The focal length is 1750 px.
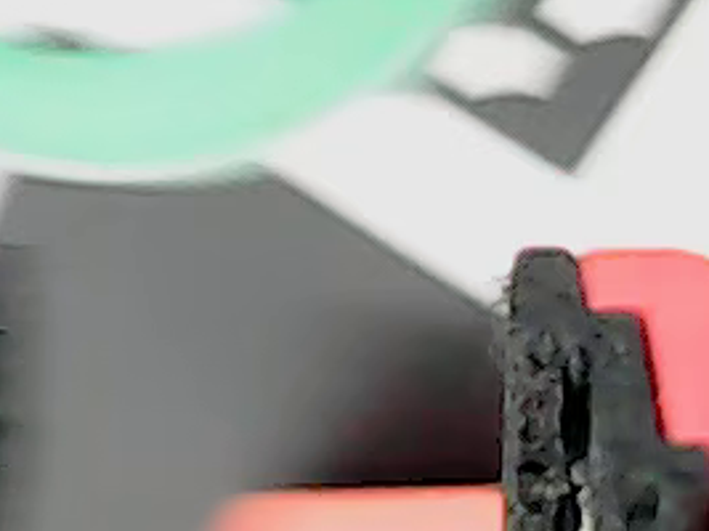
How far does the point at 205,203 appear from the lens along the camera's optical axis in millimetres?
225

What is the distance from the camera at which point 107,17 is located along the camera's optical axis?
0.220 metres

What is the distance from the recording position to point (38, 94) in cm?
22.6

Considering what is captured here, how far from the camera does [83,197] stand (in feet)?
0.754

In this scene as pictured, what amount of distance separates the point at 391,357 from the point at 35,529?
2.44 inches

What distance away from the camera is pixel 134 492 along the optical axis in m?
0.244

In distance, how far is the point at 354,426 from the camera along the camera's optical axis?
0.755ft

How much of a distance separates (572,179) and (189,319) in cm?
5.5

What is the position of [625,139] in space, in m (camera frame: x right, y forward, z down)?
(0.032, 0.207, -0.015)

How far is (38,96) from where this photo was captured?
8.92 inches

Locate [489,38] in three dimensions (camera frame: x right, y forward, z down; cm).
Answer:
(1.6, 20.7, -2.7)

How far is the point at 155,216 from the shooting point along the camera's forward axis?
8.97 inches

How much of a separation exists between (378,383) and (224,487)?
2.8cm

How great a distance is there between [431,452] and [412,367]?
12 mm

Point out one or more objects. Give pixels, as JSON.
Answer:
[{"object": "ring", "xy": [128, 80]}]
